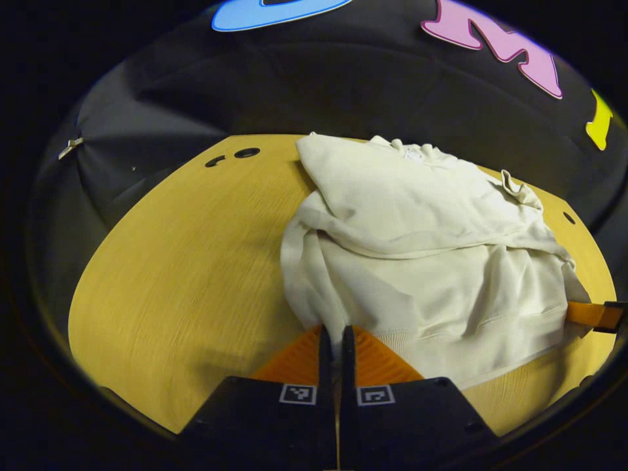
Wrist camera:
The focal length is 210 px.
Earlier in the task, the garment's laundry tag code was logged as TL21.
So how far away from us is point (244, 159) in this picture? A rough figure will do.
Looks like 37 centimeters.
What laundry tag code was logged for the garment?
The logged laundry tag code was TL21.
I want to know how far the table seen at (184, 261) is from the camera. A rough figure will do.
It's roughly 20 centimeters from the lens.
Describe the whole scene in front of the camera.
A cream garment lies partly folded and wrinkled on a light wood-coloured table. A gripper with orange and black jaws reaches in from the bottom, and another orange and black tool touches the cloth at the right. Behind the table is a dark backdrop with large colourful letters on it.
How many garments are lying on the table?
There is one garment on the table.
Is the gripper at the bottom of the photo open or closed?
The gripper looks closed or almost closed, with its two jaws close together.
